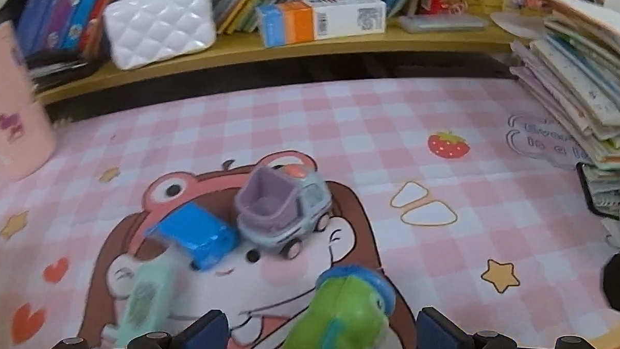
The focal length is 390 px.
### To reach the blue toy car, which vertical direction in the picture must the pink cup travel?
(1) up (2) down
2

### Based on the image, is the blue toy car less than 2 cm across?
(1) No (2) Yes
1

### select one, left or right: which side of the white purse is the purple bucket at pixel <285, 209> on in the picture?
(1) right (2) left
1

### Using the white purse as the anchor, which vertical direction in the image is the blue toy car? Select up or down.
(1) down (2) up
1

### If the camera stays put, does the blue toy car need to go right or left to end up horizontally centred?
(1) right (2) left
1

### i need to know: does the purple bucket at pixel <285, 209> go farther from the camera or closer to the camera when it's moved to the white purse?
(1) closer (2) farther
2

